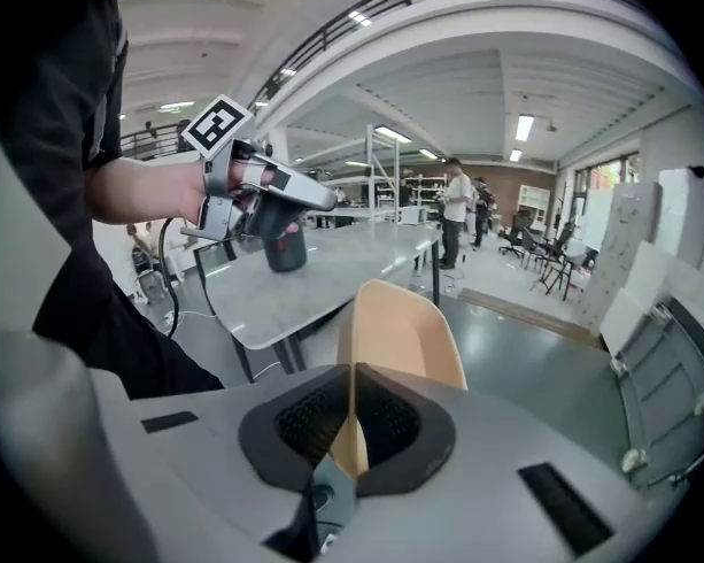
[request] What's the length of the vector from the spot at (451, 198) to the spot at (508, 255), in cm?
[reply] approximately 237.9 centimeters
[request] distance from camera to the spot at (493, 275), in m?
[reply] approximately 2.370 meters
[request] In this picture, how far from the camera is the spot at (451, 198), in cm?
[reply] approximately 216.9 centimeters
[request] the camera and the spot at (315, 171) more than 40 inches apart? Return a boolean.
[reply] true
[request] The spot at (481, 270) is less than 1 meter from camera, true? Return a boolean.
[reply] false
